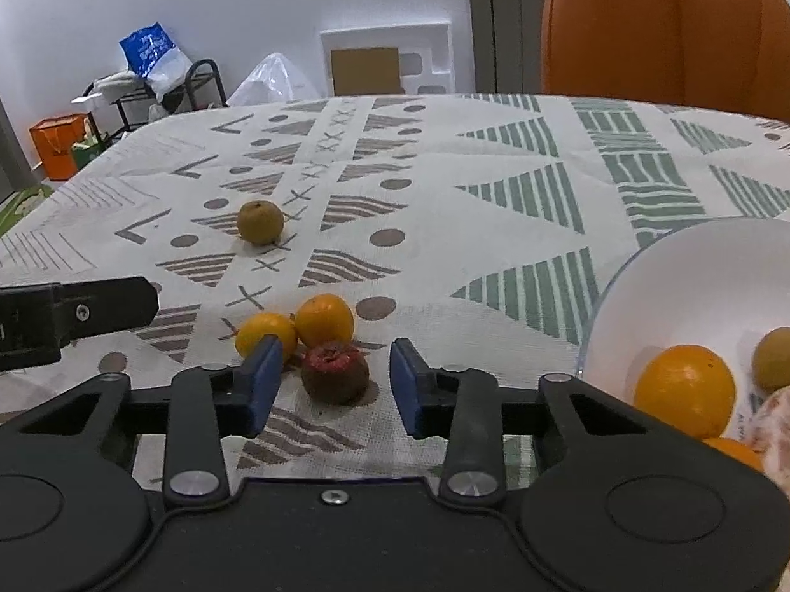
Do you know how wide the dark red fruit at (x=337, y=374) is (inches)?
That'd be about 1.0 inches.

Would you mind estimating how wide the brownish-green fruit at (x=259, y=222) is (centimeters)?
About 2.6 centimeters.

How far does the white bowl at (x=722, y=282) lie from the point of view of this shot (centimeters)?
Depth: 15.2 centimeters.

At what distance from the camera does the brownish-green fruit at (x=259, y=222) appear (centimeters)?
26.1 centimeters or so.

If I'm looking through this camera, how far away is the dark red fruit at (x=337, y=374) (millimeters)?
It's 171 millimeters away.

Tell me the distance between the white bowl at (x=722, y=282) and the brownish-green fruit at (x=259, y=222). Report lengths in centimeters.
About 23.6 centimeters apart.

